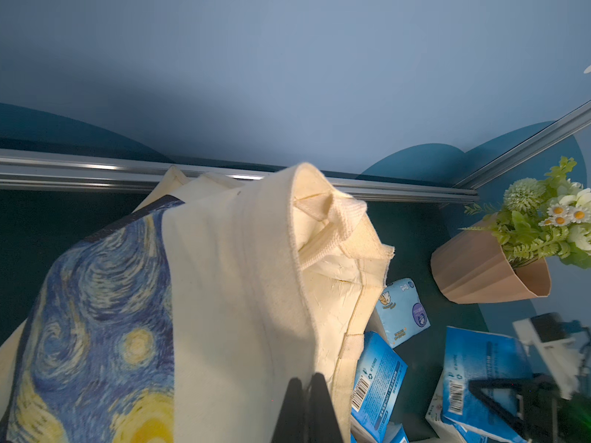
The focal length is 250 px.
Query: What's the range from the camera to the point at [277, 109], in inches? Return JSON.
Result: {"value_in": 13.8}
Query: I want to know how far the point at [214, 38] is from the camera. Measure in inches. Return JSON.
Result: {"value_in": 10.0}
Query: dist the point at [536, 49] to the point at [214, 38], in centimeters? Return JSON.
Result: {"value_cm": 46.0}
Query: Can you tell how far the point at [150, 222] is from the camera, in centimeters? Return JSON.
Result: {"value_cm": 18.1}
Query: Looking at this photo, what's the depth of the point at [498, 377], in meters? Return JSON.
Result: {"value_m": 0.348}
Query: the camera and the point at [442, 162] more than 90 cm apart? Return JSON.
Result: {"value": false}
